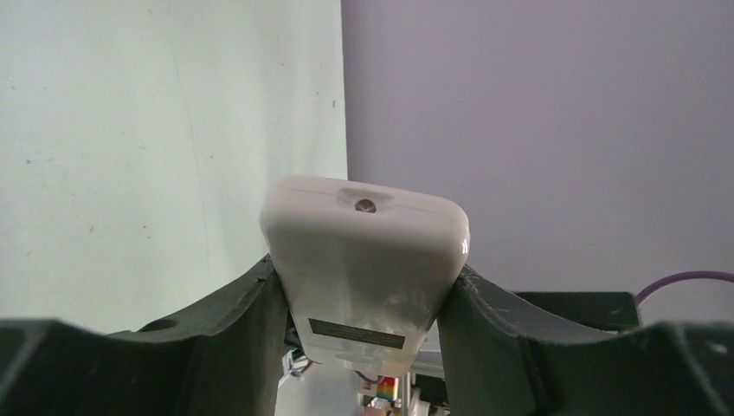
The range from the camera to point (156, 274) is 36 cm.
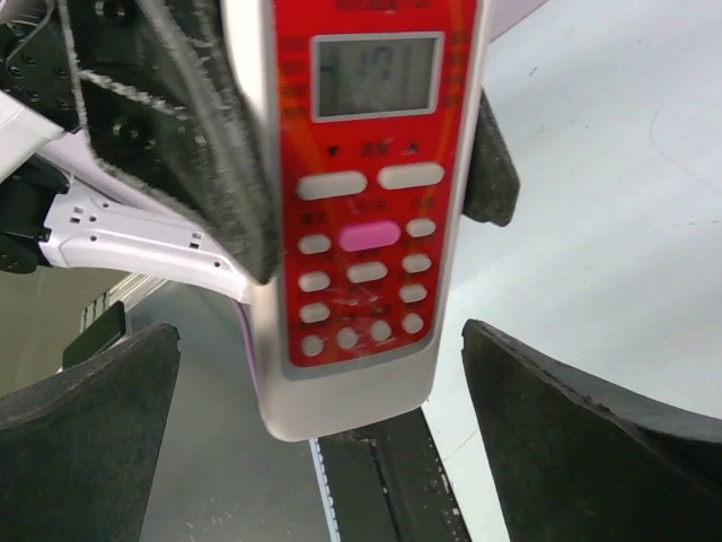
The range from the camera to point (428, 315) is 13 cm.
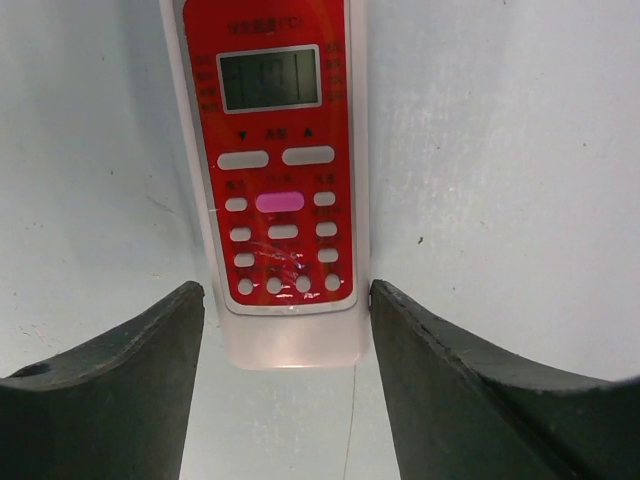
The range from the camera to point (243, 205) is 13 cm.
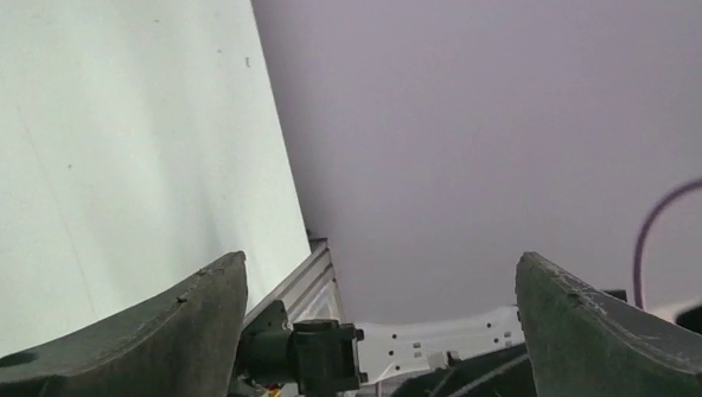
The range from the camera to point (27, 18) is 42 cm.
